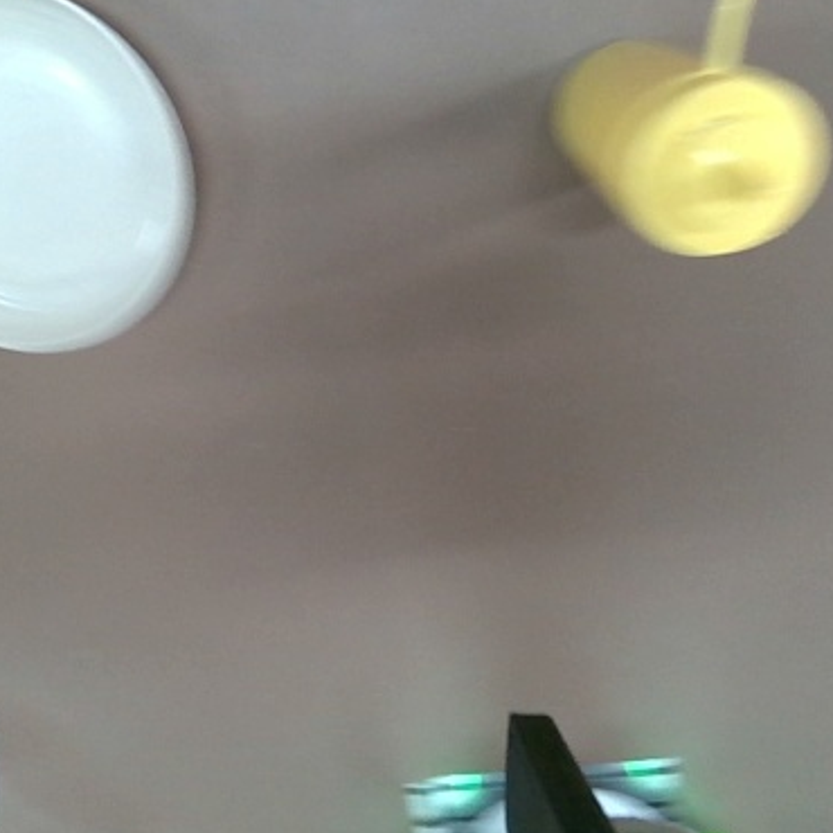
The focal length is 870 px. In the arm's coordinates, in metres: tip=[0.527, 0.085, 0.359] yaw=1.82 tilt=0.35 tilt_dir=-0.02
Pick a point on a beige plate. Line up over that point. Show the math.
Beige plate: pixel (5, 163)
Where the gripper would land: (349, 238)
Gap right in the image: about -0.191 m
Gap up in the image: about 0.043 m
Image right, in the arm's axes = (cos(yaw), sin(yaw)) = (cos(1.82), sin(1.82)) = (-0.247, 0.969)
Image up, in the arm's axes = (-sin(yaw), cos(yaw)) = (-0.969, -0.247)
Move = gap right * image right + gap up * image up = -0.191 * (-0.247, 0.969) + 0.043 * (-0.969, -0.247) = (0.006, -0.196) m
Target = tip + move = (0.527, 0.085) + (0.006, -0.196) = (0.533, -0.111) m
Distance to move = sqrt(0.006^2 + (-0.196)^2) = 0.196 m
Lined up before moving (within 0.02 m)? 0.196 >= 0.02, so no
